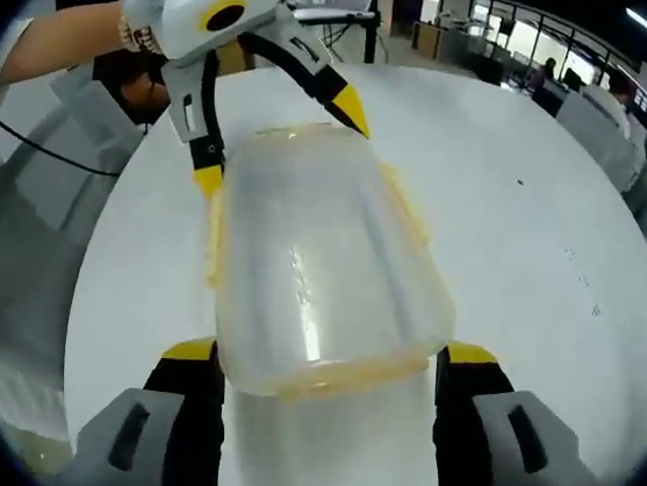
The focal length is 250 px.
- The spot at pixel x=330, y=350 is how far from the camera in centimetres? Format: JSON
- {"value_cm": 8.9}
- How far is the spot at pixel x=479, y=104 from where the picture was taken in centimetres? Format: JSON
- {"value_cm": 42.7}
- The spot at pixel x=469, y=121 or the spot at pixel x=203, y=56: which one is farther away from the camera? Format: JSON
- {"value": "spot at pixel x=469, y=121"}
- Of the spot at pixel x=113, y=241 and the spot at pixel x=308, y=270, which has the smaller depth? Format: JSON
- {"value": "spot at pixel x=308, y=270"}
